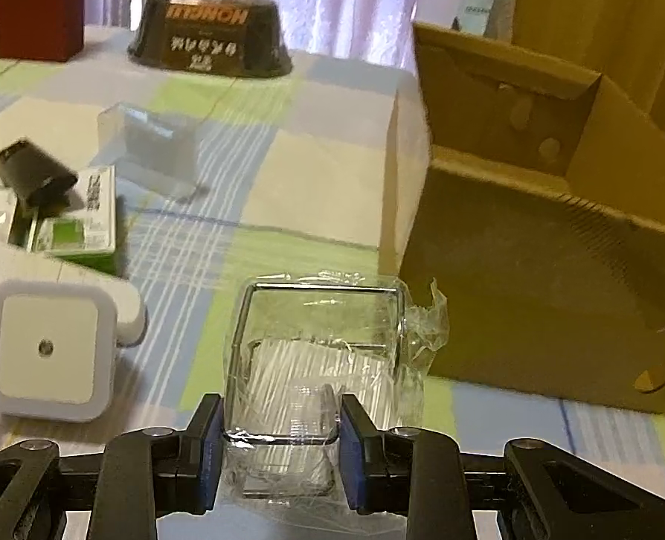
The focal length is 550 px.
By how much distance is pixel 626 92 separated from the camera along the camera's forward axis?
2.523 ft

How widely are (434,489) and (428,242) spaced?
0.20 m

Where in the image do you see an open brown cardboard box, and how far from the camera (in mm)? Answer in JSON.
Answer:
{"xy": [565, 236], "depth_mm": 251}

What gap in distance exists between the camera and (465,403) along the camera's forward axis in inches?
11.99

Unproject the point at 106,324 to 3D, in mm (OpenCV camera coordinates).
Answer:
(-103, 25, 239)

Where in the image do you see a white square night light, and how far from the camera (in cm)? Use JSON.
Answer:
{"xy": [48, 348], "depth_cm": 23.1}

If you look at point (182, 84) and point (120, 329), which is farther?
point (182, 84)

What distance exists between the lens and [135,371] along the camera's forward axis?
10.96 inches

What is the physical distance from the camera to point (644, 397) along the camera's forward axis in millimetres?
310

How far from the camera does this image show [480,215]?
25.1 cm

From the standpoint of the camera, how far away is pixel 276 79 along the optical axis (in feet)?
2.13

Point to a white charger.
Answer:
(15, 274)

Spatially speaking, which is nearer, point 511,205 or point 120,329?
point 511,205

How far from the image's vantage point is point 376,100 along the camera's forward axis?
65.4cm

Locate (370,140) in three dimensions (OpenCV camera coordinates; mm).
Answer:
(39, -130, 555)

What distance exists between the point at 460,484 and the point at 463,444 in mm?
218

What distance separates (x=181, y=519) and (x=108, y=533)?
0.18 m

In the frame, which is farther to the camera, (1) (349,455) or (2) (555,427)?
(2) (555,427)

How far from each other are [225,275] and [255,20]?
1.292 feet

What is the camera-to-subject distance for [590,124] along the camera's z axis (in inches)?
20.52

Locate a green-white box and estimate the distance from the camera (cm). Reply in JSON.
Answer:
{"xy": [74, 222], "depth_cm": 32.2}

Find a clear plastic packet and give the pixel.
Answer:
[320,355]
